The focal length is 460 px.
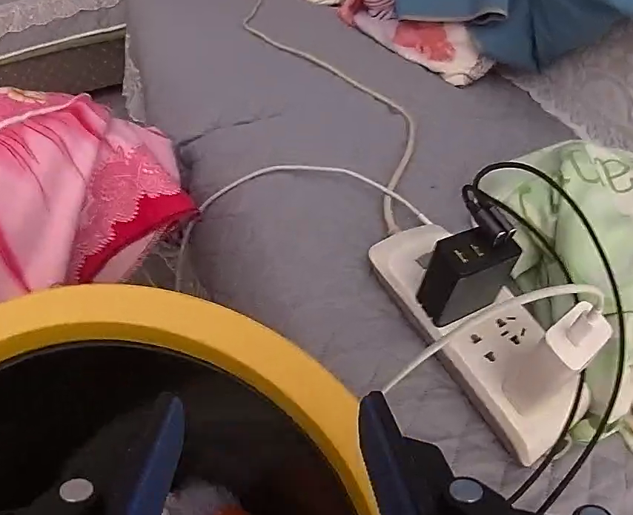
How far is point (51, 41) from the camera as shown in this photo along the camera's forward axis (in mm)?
1121

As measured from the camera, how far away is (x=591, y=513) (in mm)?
67

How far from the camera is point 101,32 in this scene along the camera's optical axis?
116.8 centimetres

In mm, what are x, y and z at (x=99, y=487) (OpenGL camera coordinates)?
(-41, -44, -72)

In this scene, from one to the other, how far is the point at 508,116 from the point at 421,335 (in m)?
0.45

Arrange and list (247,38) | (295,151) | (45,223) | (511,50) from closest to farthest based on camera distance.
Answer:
(45,223), (295,151), (511,50), (247,38)

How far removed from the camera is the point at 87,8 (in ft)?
3.65

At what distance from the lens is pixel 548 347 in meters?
0.22

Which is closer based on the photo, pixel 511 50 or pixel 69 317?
pixel 69 317

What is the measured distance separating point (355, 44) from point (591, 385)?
671mm

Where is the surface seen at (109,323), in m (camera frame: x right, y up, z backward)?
(-0.094, -0.029, -0.191)

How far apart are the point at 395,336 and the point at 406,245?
0.247ft

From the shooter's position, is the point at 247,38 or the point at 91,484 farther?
the point at 247,38

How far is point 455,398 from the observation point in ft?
0.94

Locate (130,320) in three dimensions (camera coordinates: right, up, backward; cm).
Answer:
(-8.3, -2.8, -19.2)

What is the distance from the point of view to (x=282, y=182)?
43.3cm

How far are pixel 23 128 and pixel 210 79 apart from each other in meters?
0.36

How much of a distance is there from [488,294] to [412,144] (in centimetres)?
25.0

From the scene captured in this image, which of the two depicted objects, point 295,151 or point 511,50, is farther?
point 511,50

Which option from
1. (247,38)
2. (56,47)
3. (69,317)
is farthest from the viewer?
(56,47)

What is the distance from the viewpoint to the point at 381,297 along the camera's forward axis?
1.121ft

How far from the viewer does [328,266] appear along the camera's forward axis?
361 mm

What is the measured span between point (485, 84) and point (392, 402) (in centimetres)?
61.1
